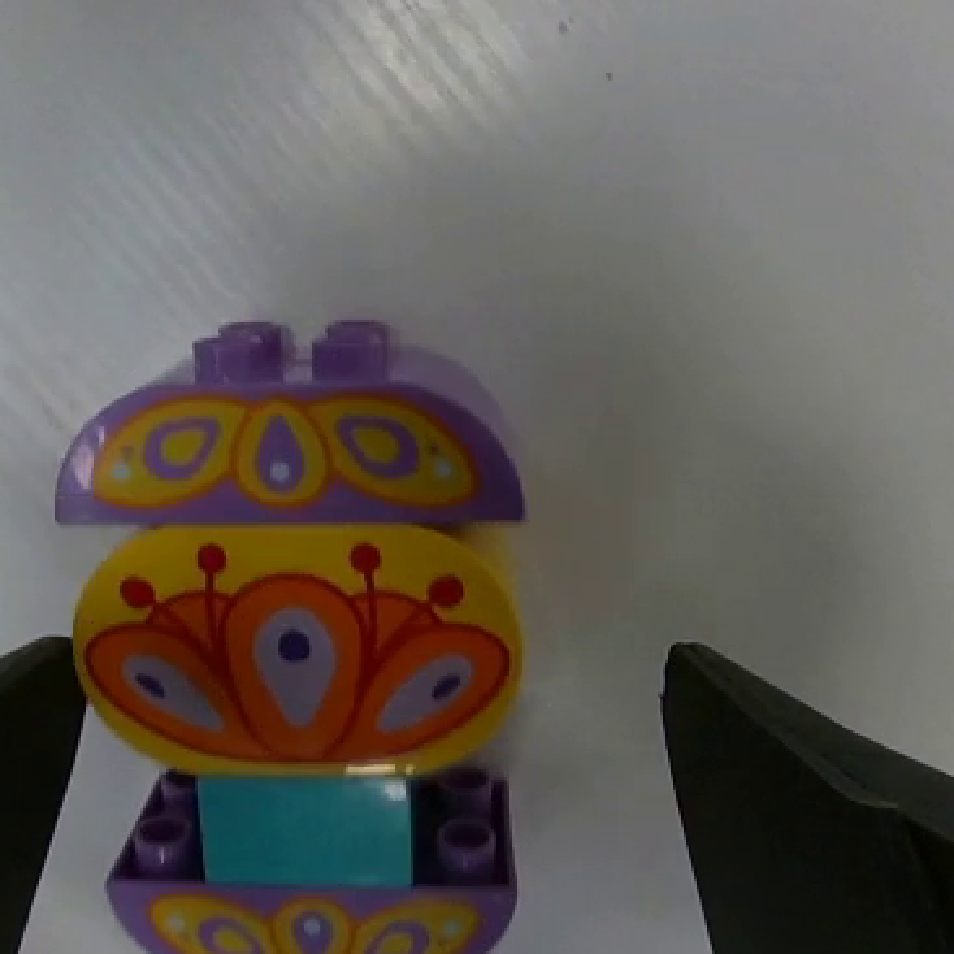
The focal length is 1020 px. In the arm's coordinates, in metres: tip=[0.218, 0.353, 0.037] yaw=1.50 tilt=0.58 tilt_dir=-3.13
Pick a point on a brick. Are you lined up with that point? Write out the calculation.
Brick: at (295, 451)
Where the gripper would land: (367, 664)
Offset right in the image ≈ -0.008 m
Offset up in the image ≈ 0.033 m
Image right, in the arm's axes = (cos(yaw), sin(yaw)) = (cos(1.50), sin(1.50)) = (0.071, 0.997)
Image up, in the arm's axes = (-sin(yaw), cos(yaw)) = (-0.997, 0.071)
Move = offset right · image right + offset up · image up = -0.008 · (0.071, 0.997) + 0.033 · (-0.997, 0.071) = (-0.033, -0.006) m
New position = tip + move = (0.218, 0.353) + (-0.033, -0.006) = (0.185, 0.347) m
Distance to move = √((-0.033)² + (-0.006)²) = 0.034 m
Lined up (within 0.02 m)? 0.034 ≥ 0.02, so no
